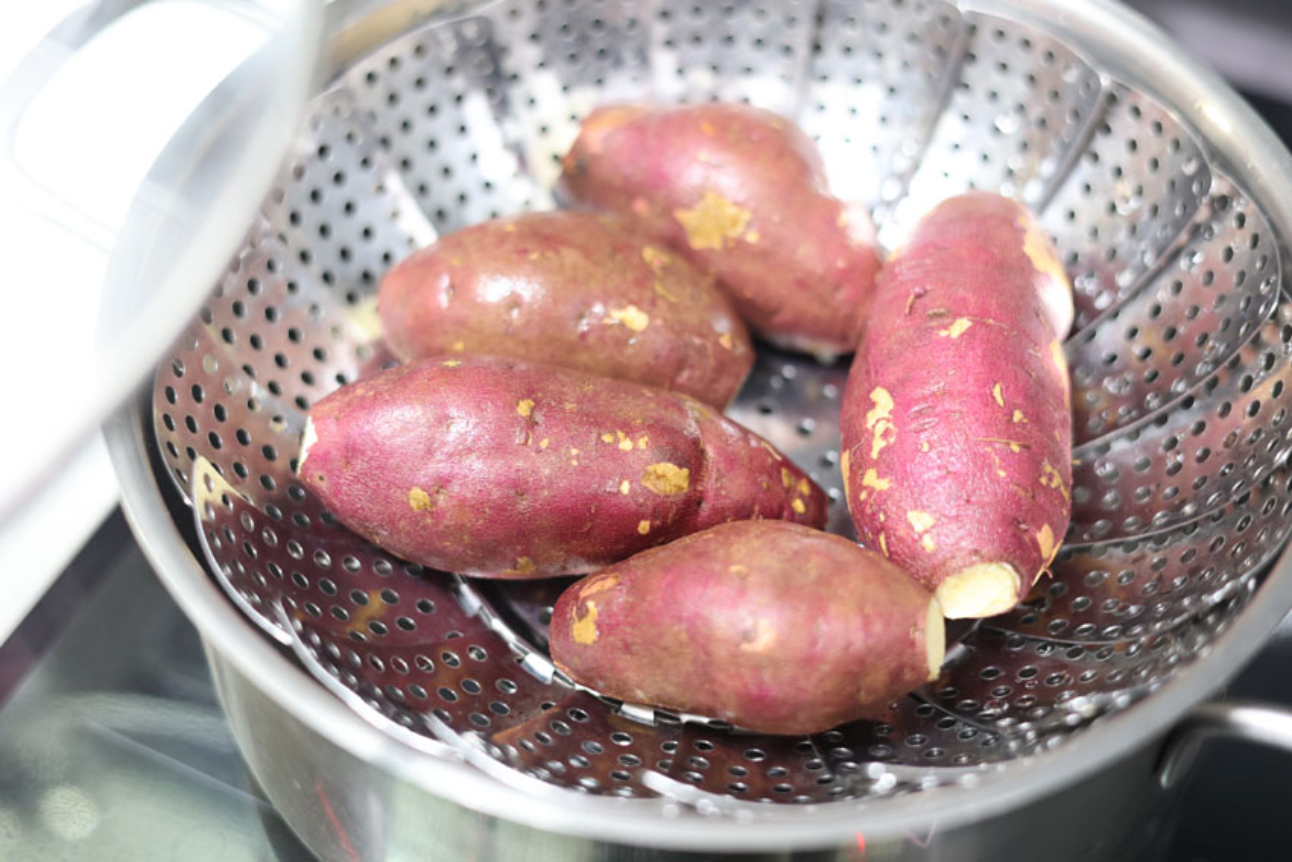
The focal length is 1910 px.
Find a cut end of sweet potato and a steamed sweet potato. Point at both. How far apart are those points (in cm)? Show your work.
Cut end of sweet potato: at (935, 639), depth ≈ 44.2 cm
Steamed sweet potato: at (537, 465), depth ≈ 46.1 cm
Gap across the image ≈ 10.1 cm
Depth gap = 46.1 − 44.2 = 1.9 cm
Straight-line distance = √(gap across the image² + depth gap²) = √(10.1² + 1.9²) = 10.3 cm
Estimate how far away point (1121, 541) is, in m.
0.493
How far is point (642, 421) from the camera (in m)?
0.472
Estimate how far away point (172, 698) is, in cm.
49.4
